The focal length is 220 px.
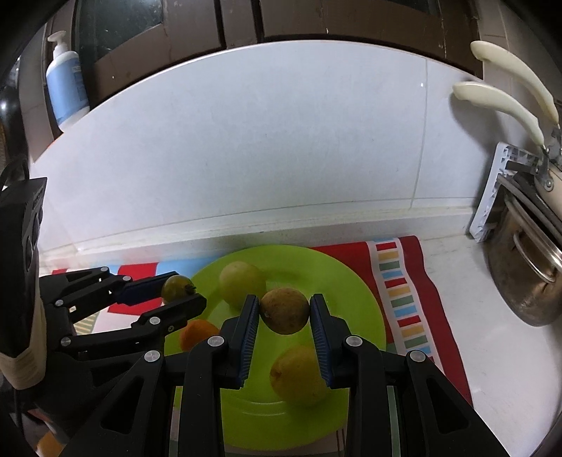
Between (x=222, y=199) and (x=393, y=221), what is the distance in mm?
212

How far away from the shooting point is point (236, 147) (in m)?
0.202

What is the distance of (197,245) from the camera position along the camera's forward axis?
0.869 ft

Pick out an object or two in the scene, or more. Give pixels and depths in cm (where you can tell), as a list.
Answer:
- brownish-yellow round fruit (285, 313): 10.6 cm
- soap bottle (67, 88)
- white tiled wall (263, 141): 19.9 cm

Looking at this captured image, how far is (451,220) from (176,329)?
0.356m

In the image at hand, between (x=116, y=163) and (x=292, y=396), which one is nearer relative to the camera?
(x=292, y=396)

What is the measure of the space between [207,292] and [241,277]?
2.23 inches

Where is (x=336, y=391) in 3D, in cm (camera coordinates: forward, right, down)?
(13.8, 4.2, 11.9)

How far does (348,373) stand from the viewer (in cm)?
6.3

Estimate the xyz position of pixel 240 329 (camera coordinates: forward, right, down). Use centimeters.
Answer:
(8.2, -1.8, 3.6)

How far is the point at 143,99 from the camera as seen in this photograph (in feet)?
0.500

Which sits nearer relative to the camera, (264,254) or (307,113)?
(307,113)

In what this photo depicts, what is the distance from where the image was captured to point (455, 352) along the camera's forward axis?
0.479 feet

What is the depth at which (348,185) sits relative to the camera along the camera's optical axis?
0.774ft

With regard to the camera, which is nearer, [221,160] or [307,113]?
[307,113]

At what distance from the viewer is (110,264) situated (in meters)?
0.282

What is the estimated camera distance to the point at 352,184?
0.770ft

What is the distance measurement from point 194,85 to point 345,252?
245mm
